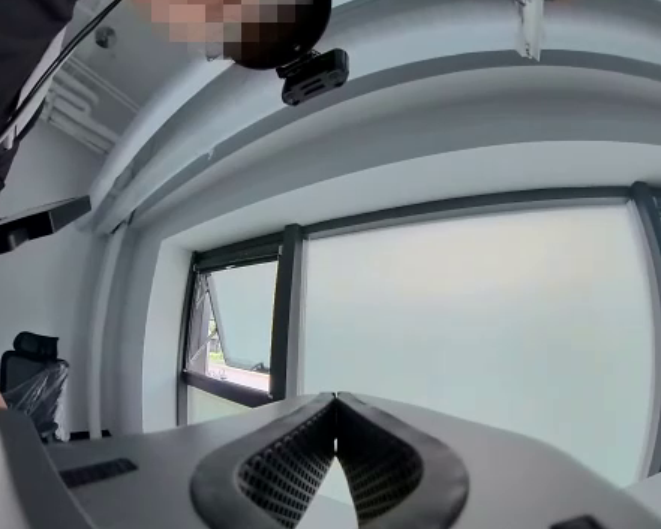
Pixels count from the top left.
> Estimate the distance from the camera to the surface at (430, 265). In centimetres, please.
86.0 centimetres
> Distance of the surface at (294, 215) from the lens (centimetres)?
101.6 centimetres
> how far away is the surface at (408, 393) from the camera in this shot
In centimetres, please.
75.8 centimetres
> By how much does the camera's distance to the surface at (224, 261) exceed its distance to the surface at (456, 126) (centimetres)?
73.2 centimetres
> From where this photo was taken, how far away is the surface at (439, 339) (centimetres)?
76.9 centimetres
